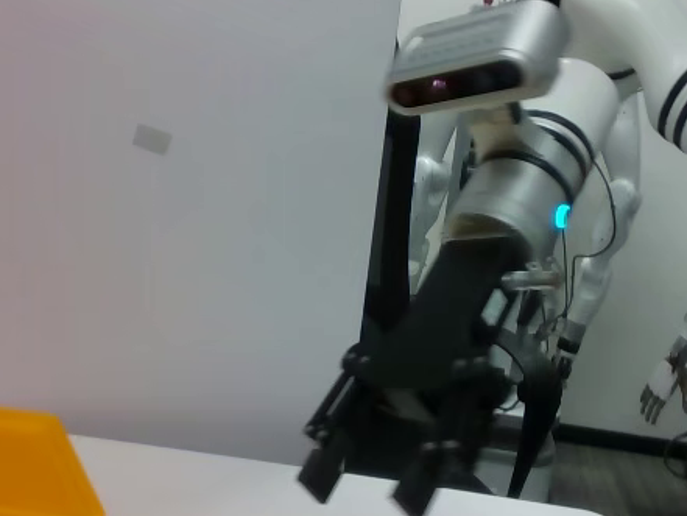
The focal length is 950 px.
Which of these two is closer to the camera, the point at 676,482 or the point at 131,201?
the point at 131,201

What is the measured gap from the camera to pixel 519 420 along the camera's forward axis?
92.04 inches

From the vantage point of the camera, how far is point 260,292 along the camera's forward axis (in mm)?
842

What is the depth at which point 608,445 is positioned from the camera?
2.834m

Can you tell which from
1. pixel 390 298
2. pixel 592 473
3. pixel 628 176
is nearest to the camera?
pixel 390 298

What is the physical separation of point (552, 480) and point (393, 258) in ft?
4.452

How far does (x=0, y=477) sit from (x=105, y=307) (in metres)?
0.285

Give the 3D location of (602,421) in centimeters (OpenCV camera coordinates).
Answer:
(77.3, 49.0, 282.2)

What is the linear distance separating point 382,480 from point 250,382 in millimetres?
151

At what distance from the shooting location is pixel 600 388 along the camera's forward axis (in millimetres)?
2802

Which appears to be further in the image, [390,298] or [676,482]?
[676,482]

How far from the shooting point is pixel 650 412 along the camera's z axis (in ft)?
7.914

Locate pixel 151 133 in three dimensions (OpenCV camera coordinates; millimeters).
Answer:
(-162, -106, 814)

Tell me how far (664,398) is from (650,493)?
0.374 m

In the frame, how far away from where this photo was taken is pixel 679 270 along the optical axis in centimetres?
270.2

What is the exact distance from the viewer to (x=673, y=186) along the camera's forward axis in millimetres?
2645

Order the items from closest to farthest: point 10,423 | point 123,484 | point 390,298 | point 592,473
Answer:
point 10,423 < point 123,484 < point 390,298 < point 592,473

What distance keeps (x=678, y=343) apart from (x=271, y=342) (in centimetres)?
174.8

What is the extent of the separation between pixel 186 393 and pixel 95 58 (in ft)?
0.991

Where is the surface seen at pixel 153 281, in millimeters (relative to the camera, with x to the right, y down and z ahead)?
(-166, 20, 842)

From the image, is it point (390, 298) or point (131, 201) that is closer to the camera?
point (131, 201)

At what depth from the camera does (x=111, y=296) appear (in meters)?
0.846

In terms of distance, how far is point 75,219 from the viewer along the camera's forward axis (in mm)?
831
